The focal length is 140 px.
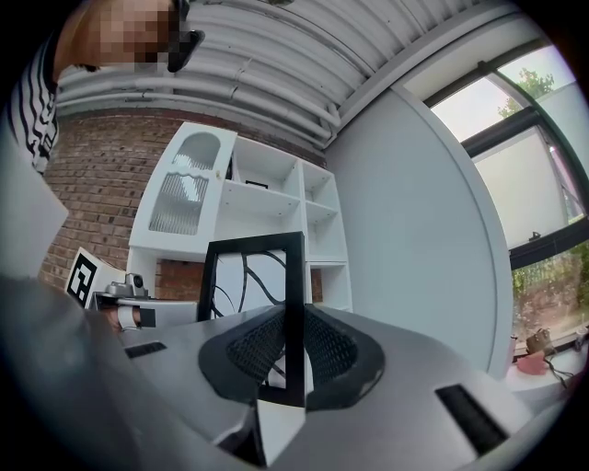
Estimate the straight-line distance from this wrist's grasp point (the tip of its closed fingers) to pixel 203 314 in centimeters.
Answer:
9.7

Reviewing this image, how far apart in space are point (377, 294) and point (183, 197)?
1.244m

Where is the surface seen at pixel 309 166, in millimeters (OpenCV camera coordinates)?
(100, -470, 907)

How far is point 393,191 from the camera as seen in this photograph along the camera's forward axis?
0.871m

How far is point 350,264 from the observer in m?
1.121

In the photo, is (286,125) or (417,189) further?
(286,125)

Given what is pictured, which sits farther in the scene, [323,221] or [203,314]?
[323,221]

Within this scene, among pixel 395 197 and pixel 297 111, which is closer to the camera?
pixel 395 197

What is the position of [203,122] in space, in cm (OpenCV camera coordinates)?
(-81.1, -99.5, 90.4)

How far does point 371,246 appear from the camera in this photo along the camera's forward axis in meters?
0.982

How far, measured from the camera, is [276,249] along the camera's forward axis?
0.131m

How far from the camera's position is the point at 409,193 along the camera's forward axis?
0.772 m

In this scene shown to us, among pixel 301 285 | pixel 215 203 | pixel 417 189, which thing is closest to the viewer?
pixel 301 285

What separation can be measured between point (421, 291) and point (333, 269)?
1.857 feet

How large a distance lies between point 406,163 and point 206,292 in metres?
1.259

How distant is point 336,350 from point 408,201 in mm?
1066

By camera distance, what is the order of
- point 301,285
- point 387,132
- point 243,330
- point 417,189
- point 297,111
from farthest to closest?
point 297,111 → point 387,132 → point 417,189 → point 301,285 → point 243,330

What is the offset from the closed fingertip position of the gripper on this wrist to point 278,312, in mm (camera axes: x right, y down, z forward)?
(-6, 9, -4)

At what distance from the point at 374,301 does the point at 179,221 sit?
1.217 meters

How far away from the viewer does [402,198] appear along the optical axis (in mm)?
811

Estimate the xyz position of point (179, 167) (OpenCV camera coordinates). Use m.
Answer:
(-0.481, -0.279, 0.450)

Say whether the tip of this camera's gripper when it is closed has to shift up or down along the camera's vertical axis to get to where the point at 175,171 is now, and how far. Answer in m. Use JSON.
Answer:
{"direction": "up", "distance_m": 0.313}

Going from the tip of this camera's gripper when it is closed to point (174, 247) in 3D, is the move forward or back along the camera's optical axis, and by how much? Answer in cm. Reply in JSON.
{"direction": "forward", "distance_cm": 28.2}

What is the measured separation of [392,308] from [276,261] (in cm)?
102.7

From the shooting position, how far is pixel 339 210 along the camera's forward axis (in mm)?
908

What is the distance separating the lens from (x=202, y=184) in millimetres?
486

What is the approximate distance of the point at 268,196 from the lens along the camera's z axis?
69.8 cm
